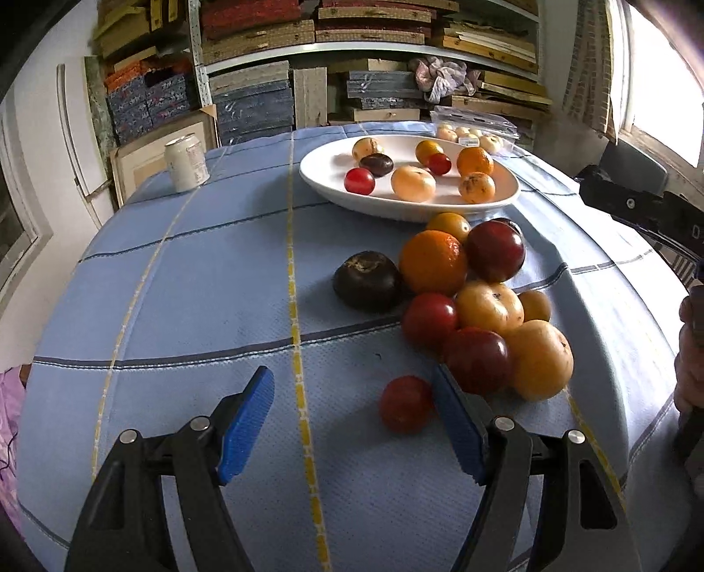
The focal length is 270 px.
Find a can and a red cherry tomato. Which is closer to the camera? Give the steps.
Can: at (184, 155), depth: about 31.1 cm
Red cherry tomato: at (431, 318), depth: about 14.1 cm
Comparison: 14.1 < 31.1
Closer: red cherry tomato
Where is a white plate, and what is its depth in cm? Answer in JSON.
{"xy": [326, 165], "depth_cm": 31.9}
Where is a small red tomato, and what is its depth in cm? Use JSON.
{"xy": [360, 181], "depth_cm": 25.0}
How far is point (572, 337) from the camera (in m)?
0.151
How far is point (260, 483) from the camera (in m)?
0.105
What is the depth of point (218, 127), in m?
1.032
